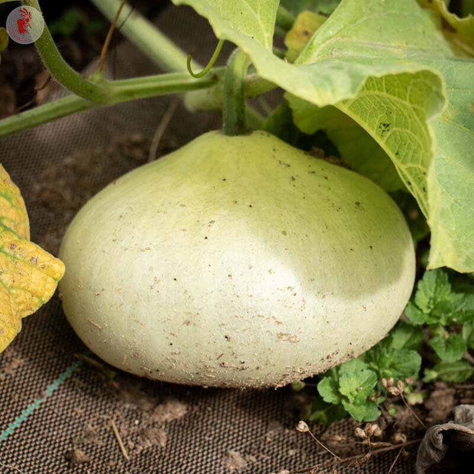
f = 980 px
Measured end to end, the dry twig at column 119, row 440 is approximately 2.4cm.
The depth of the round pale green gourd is 49.1cm.
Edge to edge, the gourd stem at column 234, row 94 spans 1.2cm.
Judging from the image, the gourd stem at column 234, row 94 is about 4.9cm long.
